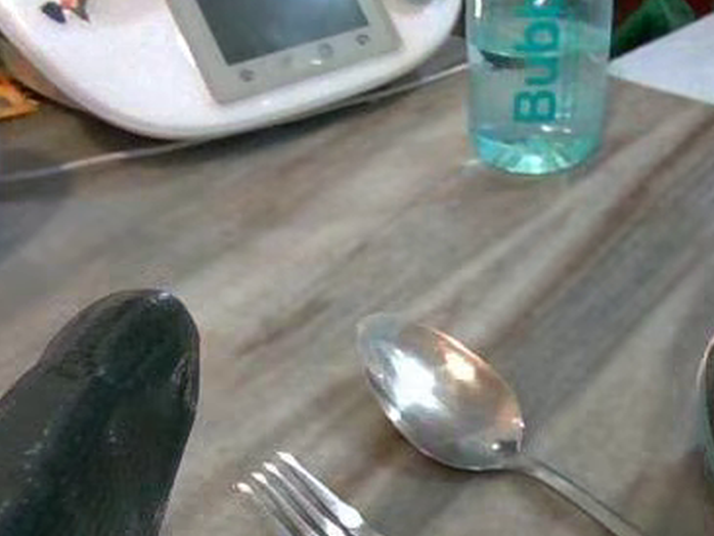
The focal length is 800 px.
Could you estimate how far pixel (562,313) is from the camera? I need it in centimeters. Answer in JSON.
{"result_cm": 30.1}
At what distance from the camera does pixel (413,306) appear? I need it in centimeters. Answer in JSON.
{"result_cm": 31.5}
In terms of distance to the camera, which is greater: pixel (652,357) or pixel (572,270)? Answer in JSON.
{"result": "pixel (572,270)"}
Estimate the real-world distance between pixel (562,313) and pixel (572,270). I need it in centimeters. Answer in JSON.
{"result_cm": 3.0}
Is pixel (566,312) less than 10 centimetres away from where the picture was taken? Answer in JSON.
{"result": false}
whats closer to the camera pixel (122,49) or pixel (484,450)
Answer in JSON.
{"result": "pixel (484,450)"}
